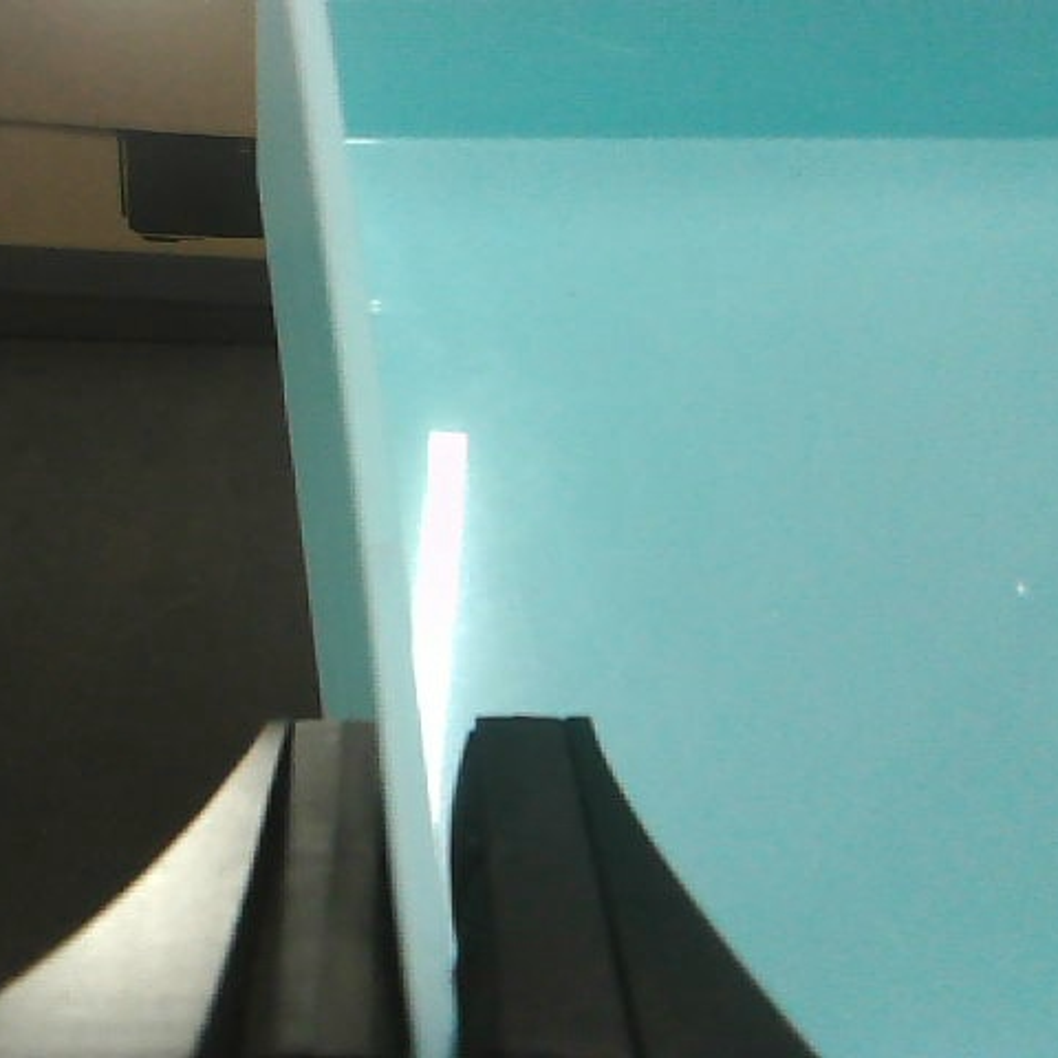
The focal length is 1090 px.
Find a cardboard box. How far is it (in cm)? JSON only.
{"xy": [34, 186], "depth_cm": 75.5}
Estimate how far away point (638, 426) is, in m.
0.226
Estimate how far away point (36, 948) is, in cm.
49.7
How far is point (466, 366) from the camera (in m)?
0.226
